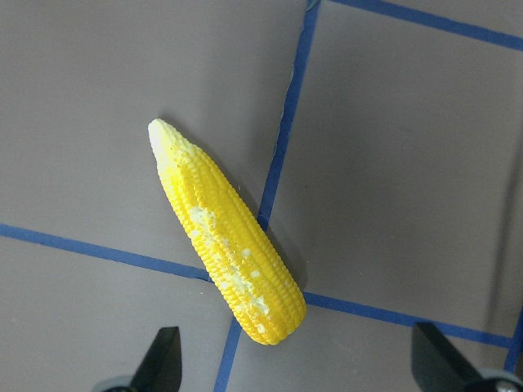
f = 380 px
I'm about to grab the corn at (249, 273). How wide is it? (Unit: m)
It measures about 0.048 m.
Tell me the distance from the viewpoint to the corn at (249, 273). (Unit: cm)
Roughly 27.1 cm from the viewpoint.
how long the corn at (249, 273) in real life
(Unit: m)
I'd say 0.187 m.
